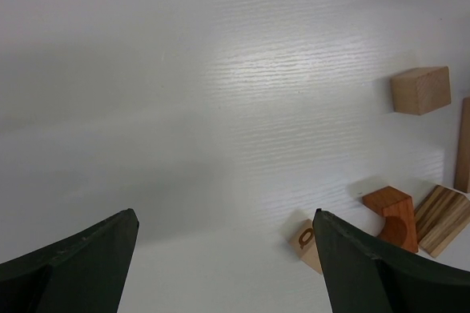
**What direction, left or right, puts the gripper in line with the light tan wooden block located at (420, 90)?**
right

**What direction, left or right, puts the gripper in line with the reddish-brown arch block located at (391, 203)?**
right

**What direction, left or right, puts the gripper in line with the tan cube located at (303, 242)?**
right

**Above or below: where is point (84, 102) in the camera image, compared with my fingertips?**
above

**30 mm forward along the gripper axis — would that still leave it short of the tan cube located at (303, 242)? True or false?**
true

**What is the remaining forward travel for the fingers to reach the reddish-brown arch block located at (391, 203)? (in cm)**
7.1 cm

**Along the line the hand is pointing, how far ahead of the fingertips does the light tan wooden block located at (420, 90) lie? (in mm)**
121 mm

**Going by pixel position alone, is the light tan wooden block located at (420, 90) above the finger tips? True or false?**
true

